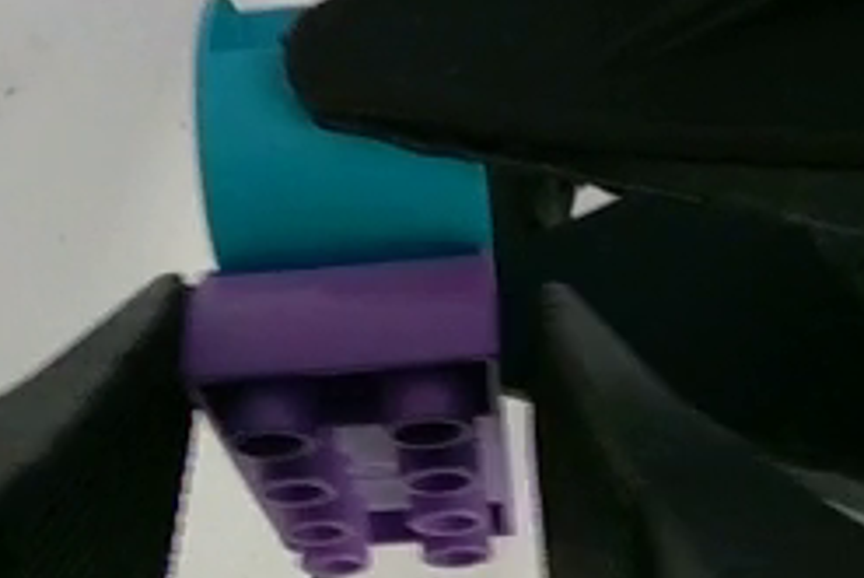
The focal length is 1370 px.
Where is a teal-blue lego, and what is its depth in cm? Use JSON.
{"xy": [302, 197], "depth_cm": 13.8}
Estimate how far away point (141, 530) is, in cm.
11.2
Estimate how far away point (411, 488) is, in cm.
13.9
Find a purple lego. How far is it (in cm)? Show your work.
Location: (341, 383)
Edges: (219, 430), (494, 409)
Span in pixels = √((494 − 219)² + (430 − 409)²) = 276 px
Real span ≈ 2.6 cm
Depth = focal length × real span ÷ span in pixels = 1370 × 2.6 ÷ 276 = 12.9 cm
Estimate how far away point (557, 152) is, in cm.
13.4
